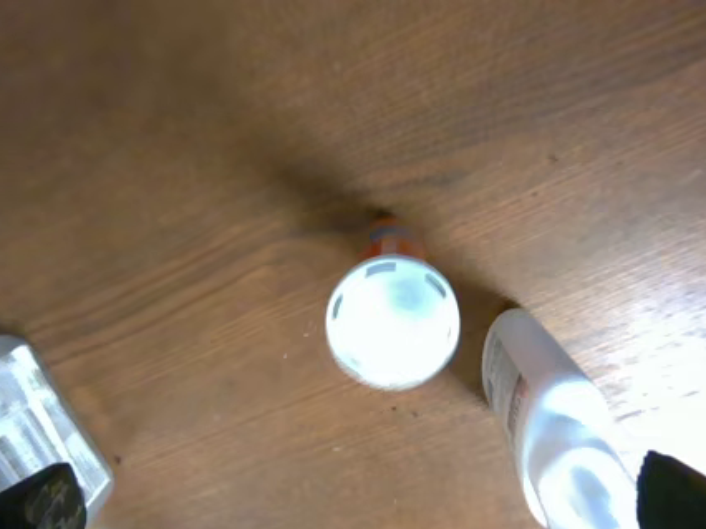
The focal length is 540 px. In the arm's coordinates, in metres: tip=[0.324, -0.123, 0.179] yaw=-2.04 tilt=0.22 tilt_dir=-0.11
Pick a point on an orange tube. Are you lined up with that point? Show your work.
Orange tube: pixel (391, 320)
Where the gripper would land: (353, 387)
Error right in the image ≈ 0.009 m
Error up in the image ≈ 0.019 m
Image right, in the arm's axes = (cos(yaw), sin(yaw)) = (cos(-2.04), sin(-2.04)) = (-0.452, -0.892)
Image up, in the arm's axes = (-sin(yaw), cos(yaw)) = (0.892, -0.452)
Move = error right · image right + error up · image up = 0.009 · (-0.452, -0.892) + 0.019 · (0.892, -0.452) = (0.013, -0.017) m
Target = tip + move = (0.324, -0.123) + (0.013, -0.017) = (0.337, -0.140) m
Distance to move = √(0.013² + (-0.017)²) = 0.021 m
Lined up (within 0.02 m)? 0.021 ≥ 0.02, so no
